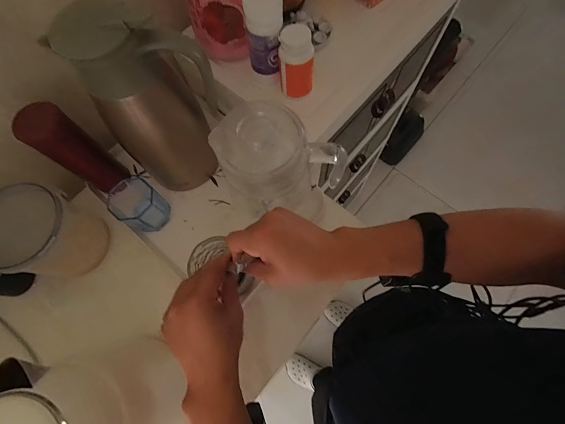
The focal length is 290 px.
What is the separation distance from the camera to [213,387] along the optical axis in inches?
11.05

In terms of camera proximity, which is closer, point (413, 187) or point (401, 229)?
point (401, 229)

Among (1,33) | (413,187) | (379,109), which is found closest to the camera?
(1,33)

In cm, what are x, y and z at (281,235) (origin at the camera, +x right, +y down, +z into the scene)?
(-0.1, 2.3, 29.6)

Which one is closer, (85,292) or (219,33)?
(219,33)

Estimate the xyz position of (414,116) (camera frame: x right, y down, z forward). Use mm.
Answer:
(773, -558, 1731)

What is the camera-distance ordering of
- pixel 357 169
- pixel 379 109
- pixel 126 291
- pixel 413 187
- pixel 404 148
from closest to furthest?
pixel 126 291, pixel 379 109, pixel 357 169, pixel 413 187, pixel 404 148

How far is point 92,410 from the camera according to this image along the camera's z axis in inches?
10.70

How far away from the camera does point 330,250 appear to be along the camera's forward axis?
299mm

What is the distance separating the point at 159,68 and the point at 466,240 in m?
0.401

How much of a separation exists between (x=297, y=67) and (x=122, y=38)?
21.6cm

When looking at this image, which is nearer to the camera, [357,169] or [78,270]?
[78,270]

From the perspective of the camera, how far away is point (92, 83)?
0.321m

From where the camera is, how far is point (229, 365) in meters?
0.300

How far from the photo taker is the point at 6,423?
234mm

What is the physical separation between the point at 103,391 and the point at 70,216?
31.9cm

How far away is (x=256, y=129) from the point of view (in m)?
0.311

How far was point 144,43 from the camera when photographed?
1.017 ft

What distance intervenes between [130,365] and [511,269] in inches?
16.43

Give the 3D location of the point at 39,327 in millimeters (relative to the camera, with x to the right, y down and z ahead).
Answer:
(-397, 188, 481)

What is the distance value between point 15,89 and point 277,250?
430mm

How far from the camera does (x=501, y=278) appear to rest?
0.300 metres

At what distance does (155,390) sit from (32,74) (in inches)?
17.78
